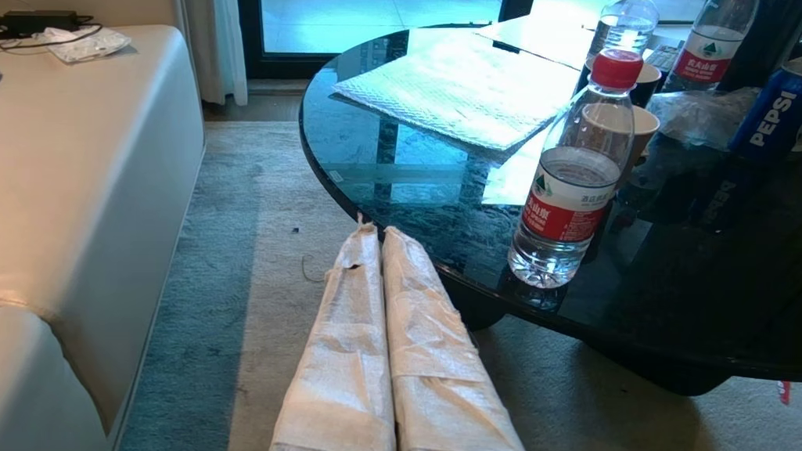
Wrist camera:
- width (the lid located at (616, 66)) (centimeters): 3.3
